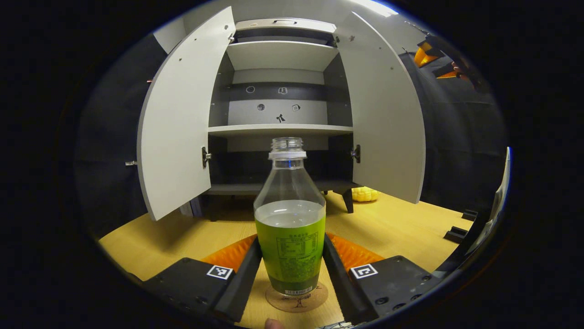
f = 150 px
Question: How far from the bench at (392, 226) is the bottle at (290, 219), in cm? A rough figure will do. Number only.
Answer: 41

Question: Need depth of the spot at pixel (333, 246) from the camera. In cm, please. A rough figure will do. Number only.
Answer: 11

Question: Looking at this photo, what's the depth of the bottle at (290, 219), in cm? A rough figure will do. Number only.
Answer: 10

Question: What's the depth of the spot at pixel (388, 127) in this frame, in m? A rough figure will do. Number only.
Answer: 0.28

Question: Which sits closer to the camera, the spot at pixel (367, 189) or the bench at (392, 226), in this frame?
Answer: bench at (392, 226)

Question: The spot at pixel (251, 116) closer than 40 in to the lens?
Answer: yes

